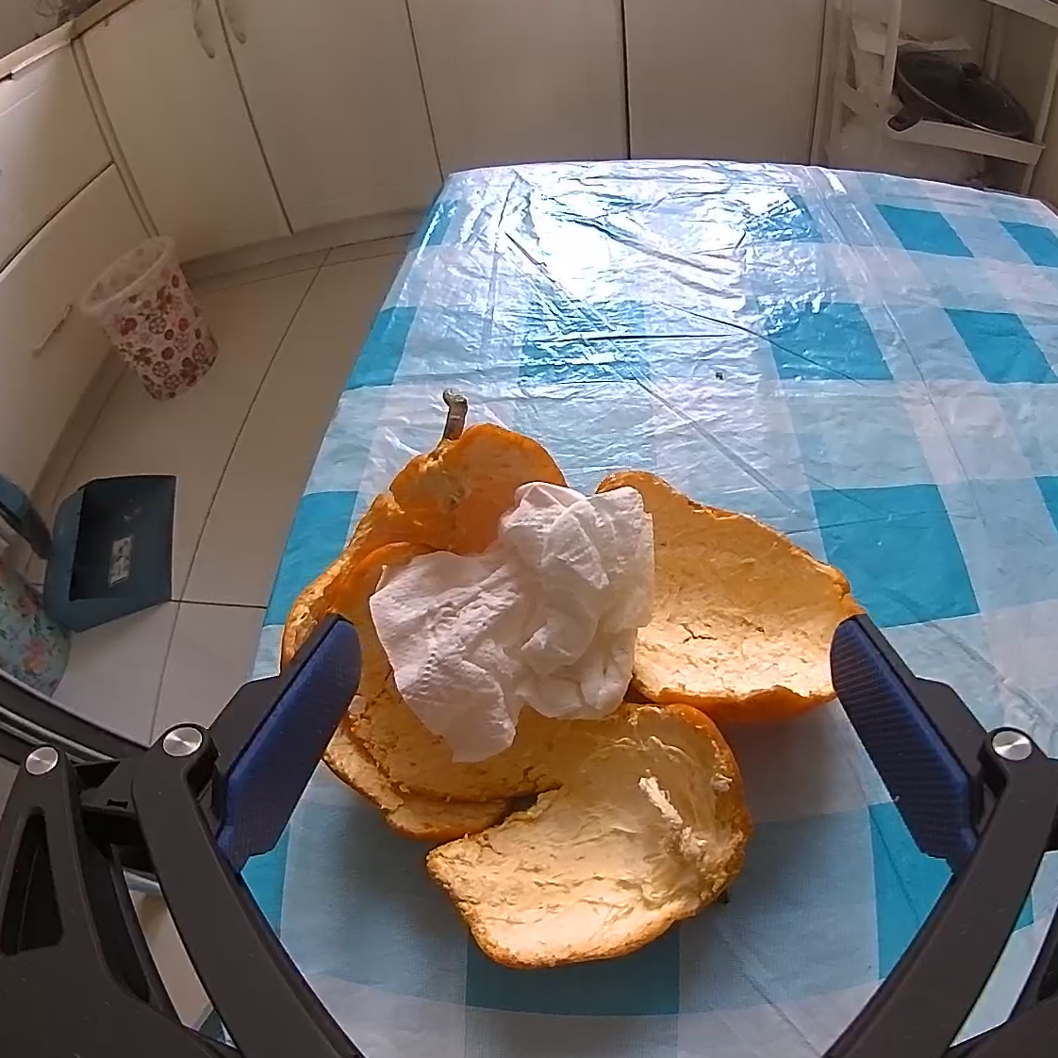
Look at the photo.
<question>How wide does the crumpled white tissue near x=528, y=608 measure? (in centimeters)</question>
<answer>about 4.9 cm</answer>
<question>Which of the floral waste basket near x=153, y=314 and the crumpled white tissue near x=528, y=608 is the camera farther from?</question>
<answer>the floral waste basket</answer>
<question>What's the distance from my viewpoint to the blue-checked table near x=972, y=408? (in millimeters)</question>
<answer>about 223 mm</answer>
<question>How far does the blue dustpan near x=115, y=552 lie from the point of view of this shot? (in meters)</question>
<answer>about 0.685 m</answer>
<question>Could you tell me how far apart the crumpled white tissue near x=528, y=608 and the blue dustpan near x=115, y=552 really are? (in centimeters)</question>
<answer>about 92.9 cm</answer>
